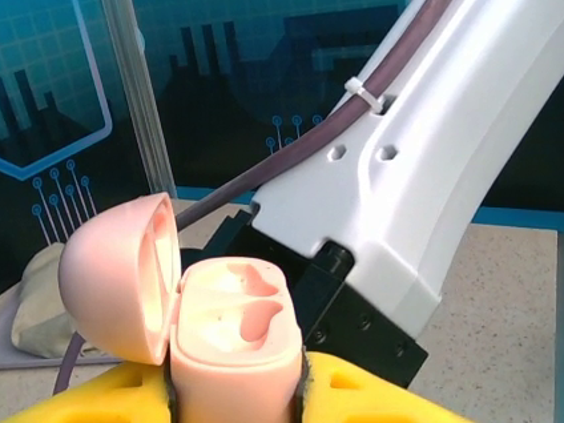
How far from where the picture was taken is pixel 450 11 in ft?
0.604

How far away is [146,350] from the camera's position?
75mm

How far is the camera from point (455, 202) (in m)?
0.179

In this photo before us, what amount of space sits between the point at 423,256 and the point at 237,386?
0.113 meters

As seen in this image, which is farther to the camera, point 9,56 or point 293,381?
point 9,56

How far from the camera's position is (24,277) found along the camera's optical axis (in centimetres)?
70.0

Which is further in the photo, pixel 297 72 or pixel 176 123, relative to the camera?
pixel 176 123

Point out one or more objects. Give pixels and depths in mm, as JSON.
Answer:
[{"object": "case", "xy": [233, 370], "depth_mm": 71}]

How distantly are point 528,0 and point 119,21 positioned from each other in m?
0.842

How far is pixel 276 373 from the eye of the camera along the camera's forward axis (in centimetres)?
7.2

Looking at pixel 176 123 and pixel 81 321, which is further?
pixel 176 123

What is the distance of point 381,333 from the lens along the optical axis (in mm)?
163

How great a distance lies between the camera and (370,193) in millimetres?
162

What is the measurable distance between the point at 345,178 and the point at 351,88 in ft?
0.117

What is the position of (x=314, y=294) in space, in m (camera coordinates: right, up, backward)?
(0.009, -0.024, -0.151)

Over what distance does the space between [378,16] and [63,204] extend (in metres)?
0.573

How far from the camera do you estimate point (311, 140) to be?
183 mm

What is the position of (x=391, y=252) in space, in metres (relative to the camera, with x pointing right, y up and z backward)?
(0.032, -0.012, -0.160)
